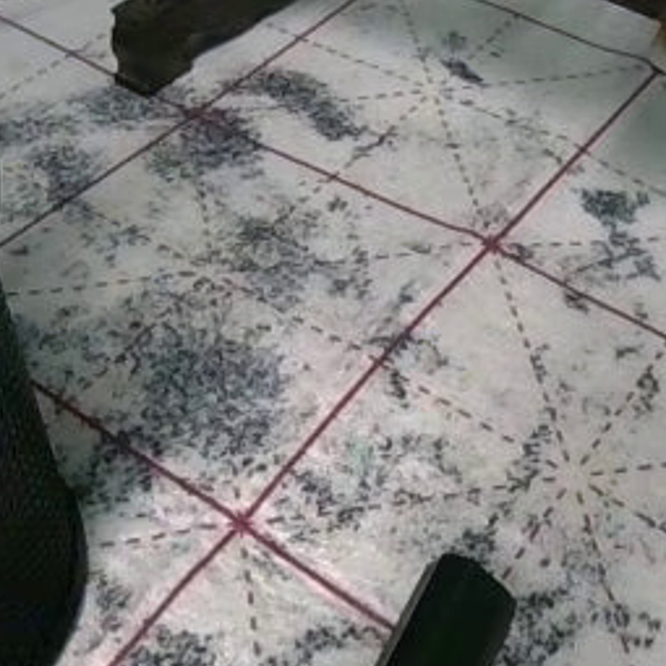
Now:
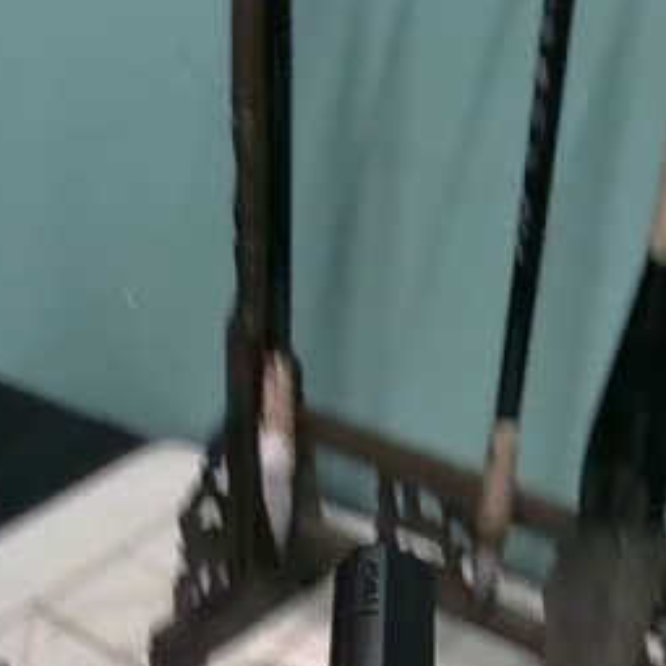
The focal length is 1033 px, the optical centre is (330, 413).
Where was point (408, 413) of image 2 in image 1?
out of view
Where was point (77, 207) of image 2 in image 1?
out of view
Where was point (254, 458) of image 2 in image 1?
out of view
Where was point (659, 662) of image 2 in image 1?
out of view
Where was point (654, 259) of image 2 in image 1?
out of view
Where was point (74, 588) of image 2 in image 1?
out of view
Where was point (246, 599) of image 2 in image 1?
out of view
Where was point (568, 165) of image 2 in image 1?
out of view
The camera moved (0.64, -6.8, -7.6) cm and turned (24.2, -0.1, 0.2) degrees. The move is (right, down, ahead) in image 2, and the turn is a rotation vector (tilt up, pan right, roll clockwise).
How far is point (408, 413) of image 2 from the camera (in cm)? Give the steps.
Match in image 1: out of view, so can't triangulate
Estimated depth ≈ 47.1 cm
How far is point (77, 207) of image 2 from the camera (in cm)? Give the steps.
Match in image 1: out of view, so can't triangulate
Estimated depth ≈ 54.7 cm
